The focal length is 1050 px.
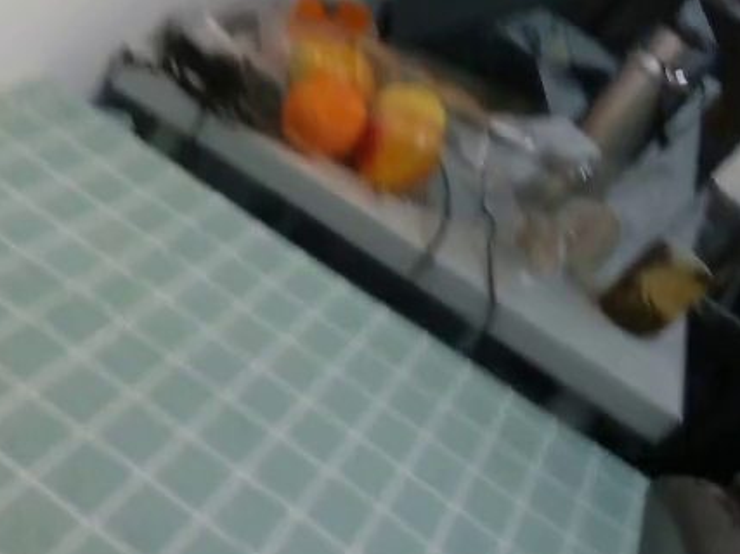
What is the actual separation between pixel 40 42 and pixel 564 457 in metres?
0.464

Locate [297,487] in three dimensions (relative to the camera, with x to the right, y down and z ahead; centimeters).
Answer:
(-4.0, 11.6, 57.6)

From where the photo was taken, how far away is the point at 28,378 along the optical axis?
0.533 meters

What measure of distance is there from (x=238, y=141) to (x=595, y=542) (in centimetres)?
40.7

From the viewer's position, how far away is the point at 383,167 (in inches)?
33.35

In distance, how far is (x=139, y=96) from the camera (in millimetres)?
855

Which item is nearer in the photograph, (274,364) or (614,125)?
(274,364)

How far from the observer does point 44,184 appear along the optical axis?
67.3cm

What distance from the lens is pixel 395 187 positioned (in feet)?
2.810

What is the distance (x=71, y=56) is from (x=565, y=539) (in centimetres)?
48.3

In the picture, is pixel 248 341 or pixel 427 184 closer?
pixel 248 341

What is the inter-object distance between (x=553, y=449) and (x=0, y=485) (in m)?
0.410

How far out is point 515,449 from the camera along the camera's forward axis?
2.387ft

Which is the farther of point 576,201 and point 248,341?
point 576,201

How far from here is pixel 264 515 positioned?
0.548 meters

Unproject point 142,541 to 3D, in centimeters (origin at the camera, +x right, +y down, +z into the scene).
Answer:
(-10.7, 12.5, 49.3)

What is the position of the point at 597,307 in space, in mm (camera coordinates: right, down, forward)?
(187, 25, 879)

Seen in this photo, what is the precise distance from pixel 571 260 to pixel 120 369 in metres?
0.437

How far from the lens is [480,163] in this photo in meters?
0.881

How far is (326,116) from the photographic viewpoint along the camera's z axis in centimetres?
83.7

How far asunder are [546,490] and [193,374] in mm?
257
